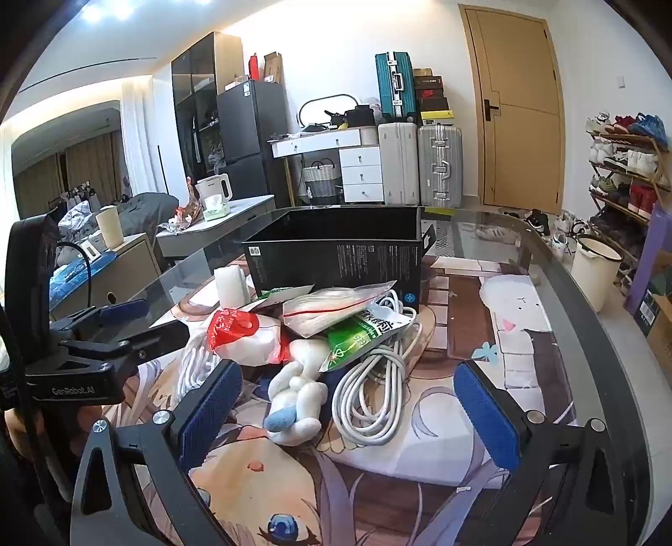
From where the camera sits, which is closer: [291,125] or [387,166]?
[387,166]

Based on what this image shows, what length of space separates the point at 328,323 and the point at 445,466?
0.124m

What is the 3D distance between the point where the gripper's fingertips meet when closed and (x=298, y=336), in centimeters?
7.6

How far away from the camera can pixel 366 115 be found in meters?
1.754

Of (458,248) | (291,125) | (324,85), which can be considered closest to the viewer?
(458,248)

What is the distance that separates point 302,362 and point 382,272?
0.104 m

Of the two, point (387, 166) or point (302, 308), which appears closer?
point (302, 308)

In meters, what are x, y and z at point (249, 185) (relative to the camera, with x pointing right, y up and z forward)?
(-0.982, 1.053, 2.278)

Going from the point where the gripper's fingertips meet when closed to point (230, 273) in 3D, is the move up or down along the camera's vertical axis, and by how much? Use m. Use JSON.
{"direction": "up", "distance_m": 0.052}

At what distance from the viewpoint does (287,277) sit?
252 mm

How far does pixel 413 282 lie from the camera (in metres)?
0.223

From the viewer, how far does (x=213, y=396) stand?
0.255 feet

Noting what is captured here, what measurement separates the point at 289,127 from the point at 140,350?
2.822 meters

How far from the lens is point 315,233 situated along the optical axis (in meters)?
0.331

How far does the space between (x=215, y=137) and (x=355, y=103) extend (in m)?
1.536

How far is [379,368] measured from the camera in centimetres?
17.8

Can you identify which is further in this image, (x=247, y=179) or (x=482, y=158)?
(x=247, y=179)

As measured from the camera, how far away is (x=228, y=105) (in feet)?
6.033

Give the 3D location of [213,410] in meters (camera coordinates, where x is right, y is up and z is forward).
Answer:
(-0.048, -0.042, 0.075)

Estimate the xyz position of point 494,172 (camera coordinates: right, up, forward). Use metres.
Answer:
(1.378, 1.120, 1.966)

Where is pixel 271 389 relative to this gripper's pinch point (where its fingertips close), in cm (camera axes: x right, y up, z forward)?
(-5.1, -2.7, 2.3)

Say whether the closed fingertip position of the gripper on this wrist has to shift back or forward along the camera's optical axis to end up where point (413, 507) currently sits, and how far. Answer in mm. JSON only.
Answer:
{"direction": "back", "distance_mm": 31}

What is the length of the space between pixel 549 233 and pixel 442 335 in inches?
75.52

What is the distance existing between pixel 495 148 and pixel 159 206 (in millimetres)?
2925

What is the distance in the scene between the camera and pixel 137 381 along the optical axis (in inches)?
7.15

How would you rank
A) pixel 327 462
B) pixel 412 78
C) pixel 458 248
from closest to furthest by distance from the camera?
pixel 327 462
pixel 458 248
pixel 412 78

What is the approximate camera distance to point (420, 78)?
1.500 m
